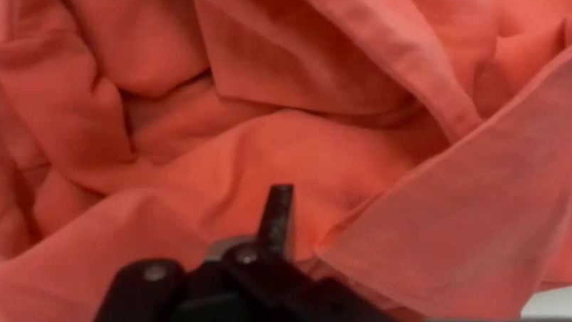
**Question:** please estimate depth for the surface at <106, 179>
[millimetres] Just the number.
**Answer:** 190

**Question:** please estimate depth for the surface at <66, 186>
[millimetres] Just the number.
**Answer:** 189

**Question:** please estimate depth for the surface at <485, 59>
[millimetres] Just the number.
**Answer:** 186

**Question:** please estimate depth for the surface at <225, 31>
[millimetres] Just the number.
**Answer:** 179

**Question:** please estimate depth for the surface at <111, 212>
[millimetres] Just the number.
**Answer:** 165

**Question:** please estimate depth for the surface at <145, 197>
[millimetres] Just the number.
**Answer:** 168

